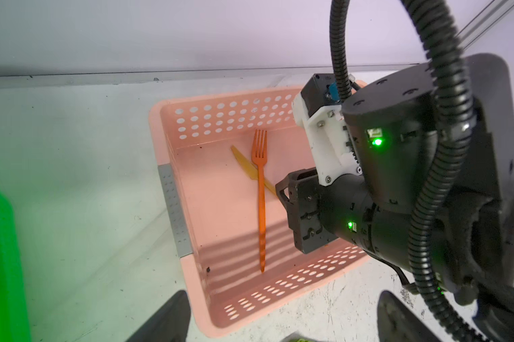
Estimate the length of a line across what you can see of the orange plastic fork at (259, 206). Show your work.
Actual size ≈ 15.6 cm
Opposite edges: (259, 129), (259, 250)
Size in pixels = 250 - 129 = 121 px
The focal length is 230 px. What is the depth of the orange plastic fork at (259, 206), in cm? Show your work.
Depth = focal length · actual size / size in pixels = 230 · 15.6 / 121 = 29.7 cm
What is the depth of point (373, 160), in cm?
12.0
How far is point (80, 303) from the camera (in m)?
0.220
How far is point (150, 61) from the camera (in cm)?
32.9
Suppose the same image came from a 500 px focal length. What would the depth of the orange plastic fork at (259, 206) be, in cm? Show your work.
Depth = focal length · actual size / size in pixels = 500 · 15.6 / 121 = 64.5 cm
